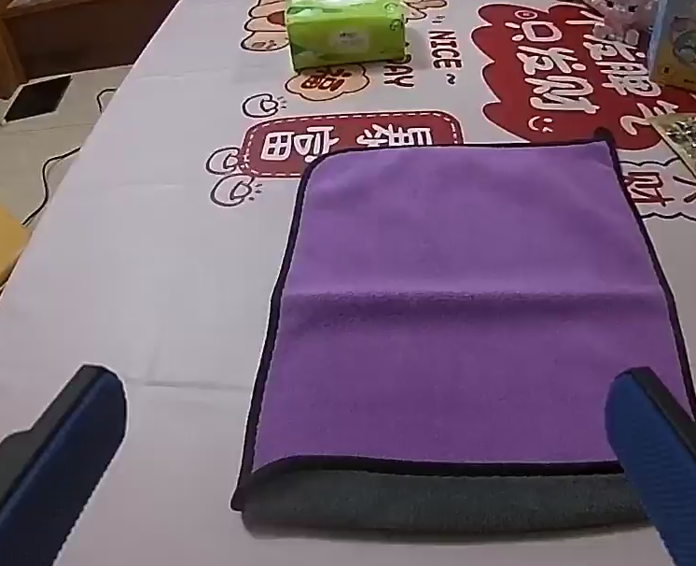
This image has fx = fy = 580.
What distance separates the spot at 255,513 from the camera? 12.3 inches.
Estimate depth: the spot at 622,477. 11.9 inches.
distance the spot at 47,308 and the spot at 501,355 14.2 inches.
